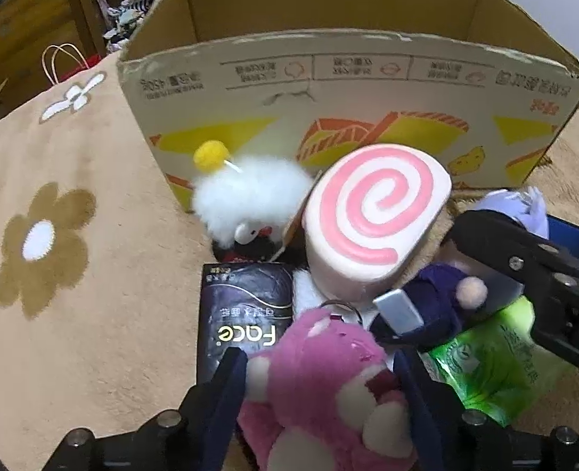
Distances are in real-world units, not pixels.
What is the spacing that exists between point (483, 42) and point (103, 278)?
339 mm

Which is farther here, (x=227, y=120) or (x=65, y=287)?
(x=65, y=287)

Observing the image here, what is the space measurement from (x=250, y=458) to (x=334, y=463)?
64 millimetres

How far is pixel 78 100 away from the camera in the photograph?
0.303 metres

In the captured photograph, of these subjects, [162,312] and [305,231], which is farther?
[162,312]

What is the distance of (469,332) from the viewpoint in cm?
13.1

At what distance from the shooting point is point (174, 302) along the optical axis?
0.173 metres

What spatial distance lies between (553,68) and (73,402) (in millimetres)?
317

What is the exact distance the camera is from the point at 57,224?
0.677 ft

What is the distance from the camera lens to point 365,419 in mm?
88

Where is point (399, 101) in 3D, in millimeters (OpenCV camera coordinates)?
(49, -63, 137)

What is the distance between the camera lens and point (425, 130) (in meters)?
0.155

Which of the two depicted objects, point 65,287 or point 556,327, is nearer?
point 556,327

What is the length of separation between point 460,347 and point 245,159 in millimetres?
134

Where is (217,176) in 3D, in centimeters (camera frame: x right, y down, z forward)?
(-3.3, -2.7, 14.8)

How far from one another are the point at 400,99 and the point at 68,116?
341 millimetres

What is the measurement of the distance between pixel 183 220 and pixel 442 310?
157 mm

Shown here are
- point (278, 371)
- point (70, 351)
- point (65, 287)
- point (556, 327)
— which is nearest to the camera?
point (556, 327)

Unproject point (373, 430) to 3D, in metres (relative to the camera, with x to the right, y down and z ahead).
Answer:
(0.024, 0.058, 0.083)

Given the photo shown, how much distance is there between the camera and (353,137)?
15.8 cm

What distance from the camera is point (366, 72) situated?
12.3 cm

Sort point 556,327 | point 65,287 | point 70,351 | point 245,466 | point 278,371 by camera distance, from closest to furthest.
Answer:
point 556,327 → point 278,371 → point 245,466 → point 70,351 → point 65,287

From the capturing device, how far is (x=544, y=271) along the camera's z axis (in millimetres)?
81
